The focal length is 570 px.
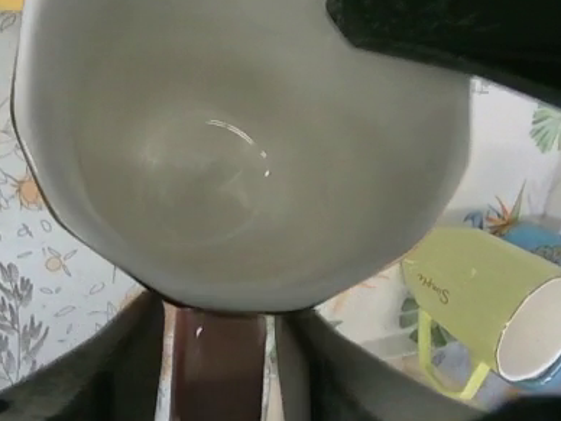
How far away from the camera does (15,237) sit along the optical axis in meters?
0.32

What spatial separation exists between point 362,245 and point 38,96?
0.214 ft

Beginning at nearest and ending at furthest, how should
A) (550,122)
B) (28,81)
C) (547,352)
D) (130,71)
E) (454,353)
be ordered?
(28,81) → (130,71) → (547,352) → (550,122) → (454,353)

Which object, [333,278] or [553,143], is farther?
[553,143]

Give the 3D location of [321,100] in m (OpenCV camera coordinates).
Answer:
(0.010, -0.027, 0.141)

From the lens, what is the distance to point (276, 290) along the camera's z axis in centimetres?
9.8

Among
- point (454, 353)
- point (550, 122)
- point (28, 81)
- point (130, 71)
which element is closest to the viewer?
point (28, 81)

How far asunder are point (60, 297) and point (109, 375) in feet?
0.94

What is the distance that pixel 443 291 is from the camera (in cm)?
42.0

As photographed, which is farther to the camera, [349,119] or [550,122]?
[550,122]

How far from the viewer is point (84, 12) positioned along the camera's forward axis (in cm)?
10.4

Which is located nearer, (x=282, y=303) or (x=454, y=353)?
(x=282, y=303)

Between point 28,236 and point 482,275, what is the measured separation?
29.7 cm

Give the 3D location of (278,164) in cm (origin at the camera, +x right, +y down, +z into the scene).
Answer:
(-0.1, -1.3, 15.6)

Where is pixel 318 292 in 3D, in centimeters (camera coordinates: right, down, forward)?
(0.6, 1.4, 9.7)

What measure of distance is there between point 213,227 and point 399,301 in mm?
367

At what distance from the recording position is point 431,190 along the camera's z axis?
10.6cm

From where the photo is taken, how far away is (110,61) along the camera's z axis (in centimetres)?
11.9

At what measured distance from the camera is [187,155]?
15.3 centimetres

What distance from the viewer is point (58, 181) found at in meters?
0.09

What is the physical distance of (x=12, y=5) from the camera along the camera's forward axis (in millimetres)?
230

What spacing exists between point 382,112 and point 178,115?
53mm

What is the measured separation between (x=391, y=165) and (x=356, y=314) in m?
0.36
